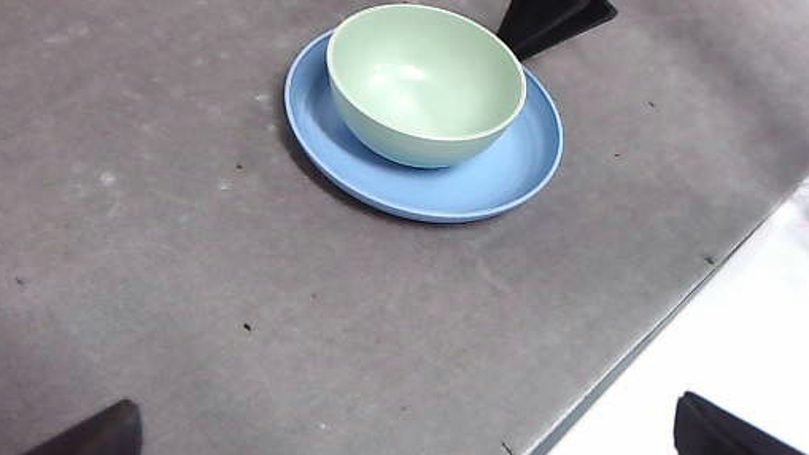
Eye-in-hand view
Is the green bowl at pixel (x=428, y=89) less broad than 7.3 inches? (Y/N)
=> Y.
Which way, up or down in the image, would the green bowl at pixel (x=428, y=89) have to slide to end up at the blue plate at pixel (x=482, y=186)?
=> Down.
